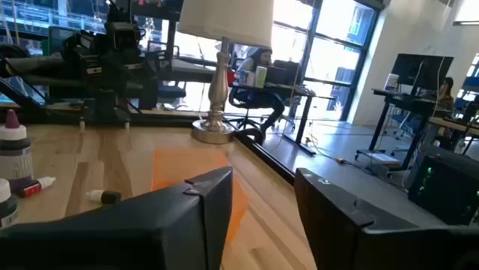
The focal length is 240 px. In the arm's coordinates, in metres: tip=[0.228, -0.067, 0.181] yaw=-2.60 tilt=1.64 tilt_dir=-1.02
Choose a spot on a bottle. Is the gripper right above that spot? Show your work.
Bottle: at (16, 150)
Going straight down, the gripper lands: below the image
Offset right in the image ≈ -0.316 m
Offset up in the image ≈ 0.214 m
Image right, in the arm's axes = (cos(yaw), sin(yaw)) = (cos(-2.60), sin(-2.60)) = (-0.857, -0.516)
Image up, in the arm's axes = (-sin(yaw), cos(yaw)) = (0.516, -0.857)
Move = offset right × image right + offset up × image up = -0.316 × (-0.857, -0.516) + 0.214 × (0.516, -0.857) = (0.381, -0.020) m
Target = tip + move = (0.228, -0.067) + (0.381, -0.020) = (0.609, -0.087) m
Length of the move = √(0.381² + (-0.020)²) = 0.382 m
Lined up (within 0.02 m)? 0.382 ≥ 0.02, so no
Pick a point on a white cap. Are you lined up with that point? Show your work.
White cap: at (5, 194)
Going straight down, the gripper lands: below the image
Offset right in the image ≈ -0.223 m
Offset up in the image ≈ 0.101 m
Image right, in the arm's axes = (cos(yaw), sin(yaw)) = (cos(-2.60), sin(-2.60)) = (-0.857, -0.516)
Image up, in the arm's axes = (-sin(yaw), cos(yaw)) = (0.516, -0.857)
Move = offset right × image right + offset up × image up = -0.223 × (-0.857, -0.516) + 0.101 × (0.516, -0.857) = (0.243, 0.029) m
Target = tip + move = (0.228, -0.067) + (0.243, 0.029) = (0.471, -0.038) m
Length of the move = √(0.243² + 0.029²) = 0.245 m
Lined up (within 0.02 m)? 0.245 ≥ 0.02, so no
